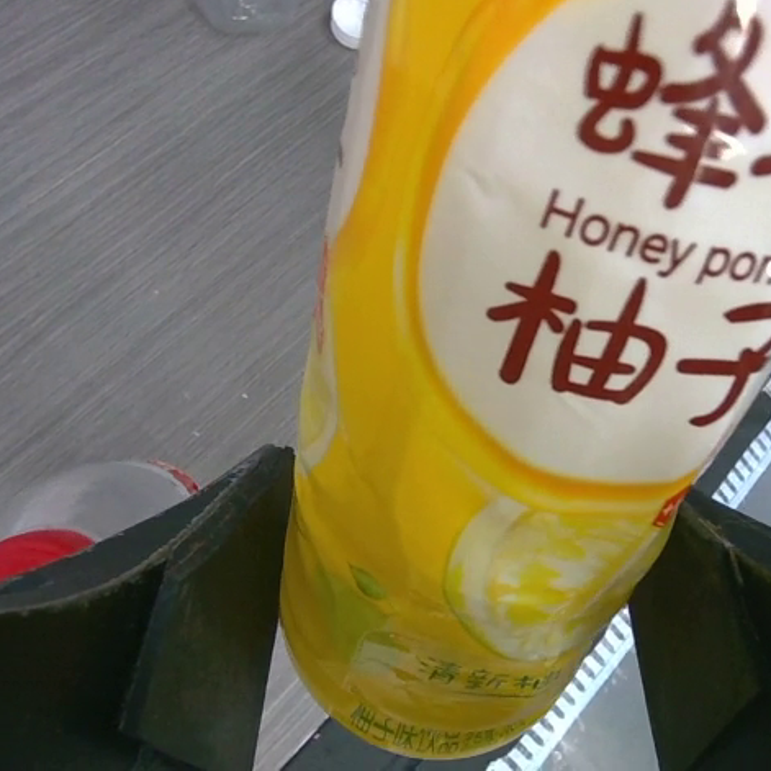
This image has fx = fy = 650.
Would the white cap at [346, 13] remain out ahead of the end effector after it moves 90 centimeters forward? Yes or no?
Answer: No
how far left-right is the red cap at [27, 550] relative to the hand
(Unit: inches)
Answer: Maybe 3.9 inches left.
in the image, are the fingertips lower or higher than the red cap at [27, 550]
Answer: The fingertips are higher in the image.
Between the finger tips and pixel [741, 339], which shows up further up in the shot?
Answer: In the shot, pixel [741, 339] appears further up.
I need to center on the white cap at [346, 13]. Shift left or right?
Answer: Easy: left.
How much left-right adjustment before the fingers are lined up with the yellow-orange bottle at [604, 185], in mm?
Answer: 16 millimeters right to line up with the yellow-orange bottle at [604, 185].
